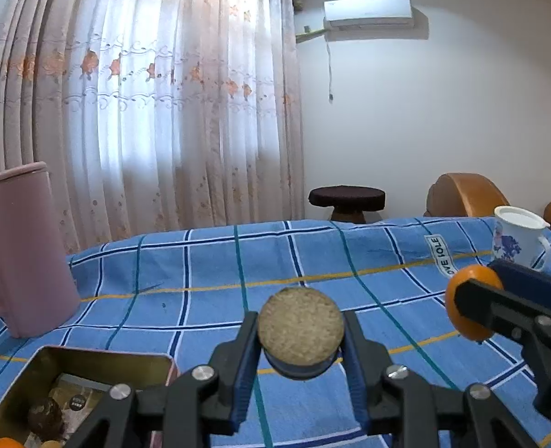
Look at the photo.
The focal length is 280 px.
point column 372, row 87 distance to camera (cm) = 222.8
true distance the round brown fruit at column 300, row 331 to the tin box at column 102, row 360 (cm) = 18.5
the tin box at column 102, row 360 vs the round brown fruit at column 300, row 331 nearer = round brown fruit
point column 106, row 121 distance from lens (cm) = 92.5
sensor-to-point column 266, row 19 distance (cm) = 182.6
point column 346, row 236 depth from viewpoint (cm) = 41.0
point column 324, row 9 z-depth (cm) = 201.7
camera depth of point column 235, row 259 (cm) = 39.4
